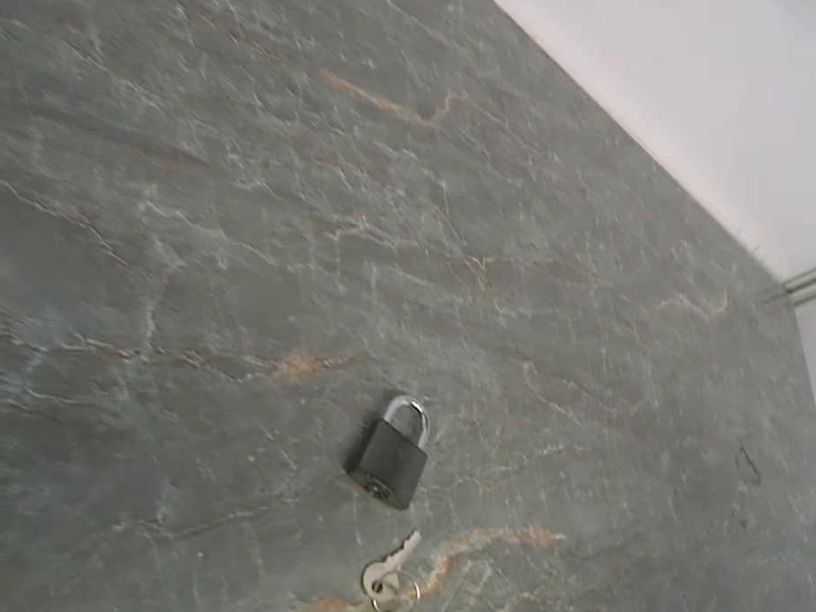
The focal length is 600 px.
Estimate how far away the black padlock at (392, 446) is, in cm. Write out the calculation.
True span ≈ 3.2 cm
Endpoints: (368, 434), (425, 464)
Span in pixels = √((425 - 368)² + (464 - 434)²) = 64 px
Distance = focal length · true span / span in pixels = 600 · 3.2 / 64 = 30.0 cm
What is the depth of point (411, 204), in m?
0.358
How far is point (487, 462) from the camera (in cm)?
33.9
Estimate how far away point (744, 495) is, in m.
0.553
